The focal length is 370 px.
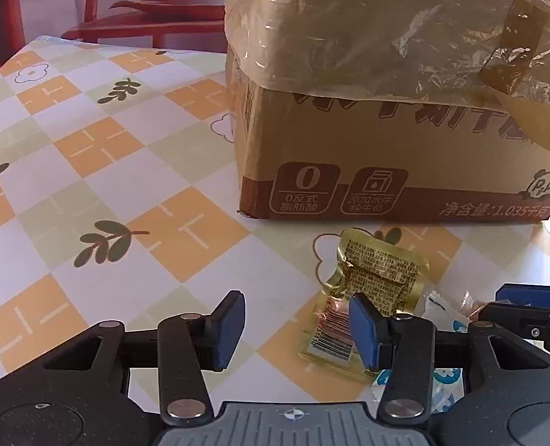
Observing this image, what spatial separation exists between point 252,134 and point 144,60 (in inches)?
9.72

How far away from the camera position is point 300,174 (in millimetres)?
201

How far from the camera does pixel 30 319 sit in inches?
6.52

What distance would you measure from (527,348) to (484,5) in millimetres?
144

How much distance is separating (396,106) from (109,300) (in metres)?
0.181

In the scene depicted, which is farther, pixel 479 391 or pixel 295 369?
pixel 295 369

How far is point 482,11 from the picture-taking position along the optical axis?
0.419 feet

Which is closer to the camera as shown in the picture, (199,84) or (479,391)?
(479,391)

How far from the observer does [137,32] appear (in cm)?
52.7

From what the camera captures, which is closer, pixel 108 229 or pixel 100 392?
pixel 100 392

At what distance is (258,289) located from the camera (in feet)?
0.668

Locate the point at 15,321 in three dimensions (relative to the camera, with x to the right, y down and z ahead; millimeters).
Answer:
(-144, 55, 162)

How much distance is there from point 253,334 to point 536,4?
0.223 metres

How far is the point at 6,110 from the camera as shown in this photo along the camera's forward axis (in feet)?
0.879

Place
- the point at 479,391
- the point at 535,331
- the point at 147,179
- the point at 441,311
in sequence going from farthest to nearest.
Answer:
the point at 147,179
the point at 441,311
the point at 535,331
the point at 479,391

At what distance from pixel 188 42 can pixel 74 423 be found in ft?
2.141

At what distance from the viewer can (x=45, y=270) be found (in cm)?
18.6

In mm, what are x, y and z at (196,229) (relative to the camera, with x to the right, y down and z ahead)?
(-48, 4, 223)

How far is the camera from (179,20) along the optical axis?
0.547 meters

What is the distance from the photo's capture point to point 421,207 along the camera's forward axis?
23.9 centimetres

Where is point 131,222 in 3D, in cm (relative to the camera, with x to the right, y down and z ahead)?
(-8.9, 0.0, 21.8)

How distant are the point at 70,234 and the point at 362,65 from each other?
18.9 cm

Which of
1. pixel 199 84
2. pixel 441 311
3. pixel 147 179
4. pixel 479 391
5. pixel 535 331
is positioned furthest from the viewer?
pixel 199 84
